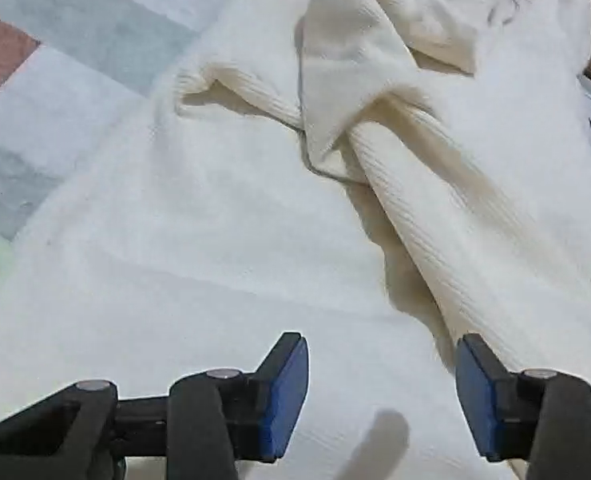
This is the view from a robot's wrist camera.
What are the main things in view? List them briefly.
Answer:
Cream ribbed fabric, two gripper fingers, a patchwork-like surface
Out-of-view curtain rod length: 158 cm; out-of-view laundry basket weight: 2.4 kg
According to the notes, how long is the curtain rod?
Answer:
The curtain rod is 158 cm long.
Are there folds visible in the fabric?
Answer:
Yes, several folds
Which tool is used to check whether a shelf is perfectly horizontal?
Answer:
A spirit level
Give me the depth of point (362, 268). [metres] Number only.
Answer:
0.272
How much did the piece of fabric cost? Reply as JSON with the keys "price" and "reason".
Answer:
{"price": null, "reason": "can't tell the price from a photo"}
